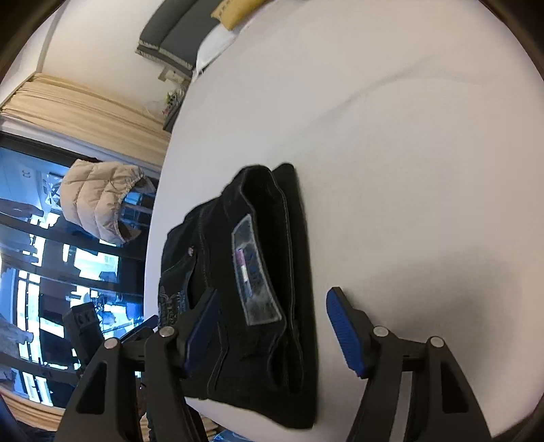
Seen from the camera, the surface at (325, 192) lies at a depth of 0.164m.
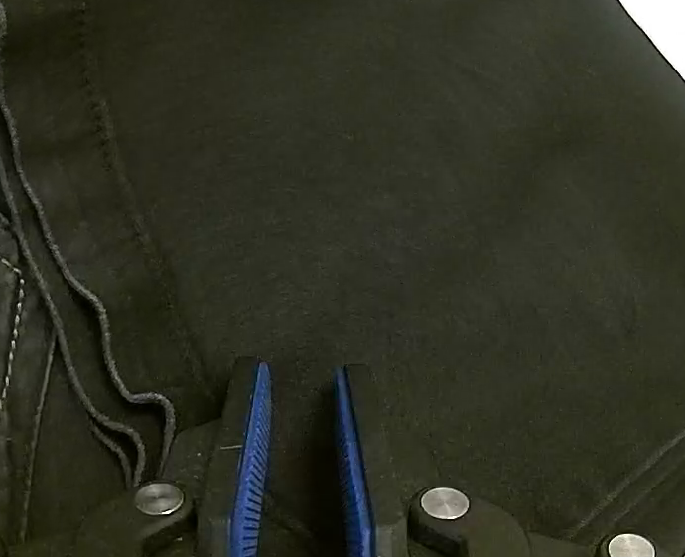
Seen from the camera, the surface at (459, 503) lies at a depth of 0.080m.
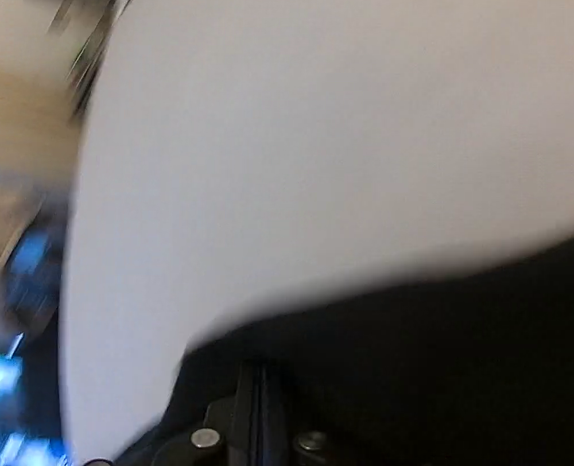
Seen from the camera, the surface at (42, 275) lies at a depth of 0.935m.
